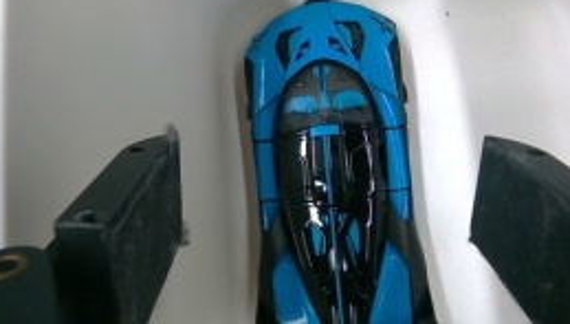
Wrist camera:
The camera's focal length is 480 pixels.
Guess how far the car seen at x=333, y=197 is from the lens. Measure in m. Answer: 0.187 metres from the camera.
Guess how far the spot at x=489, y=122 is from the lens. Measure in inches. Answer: Estimated at 8.3 inches.
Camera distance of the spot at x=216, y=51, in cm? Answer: The spot at x=216, y=51 sits about 20.6 centimetres away.
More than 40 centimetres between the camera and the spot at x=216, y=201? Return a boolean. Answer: False
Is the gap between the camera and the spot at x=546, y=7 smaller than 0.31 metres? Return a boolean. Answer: True
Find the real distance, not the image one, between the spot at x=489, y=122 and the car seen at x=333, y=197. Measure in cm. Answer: 8.2 centimetres
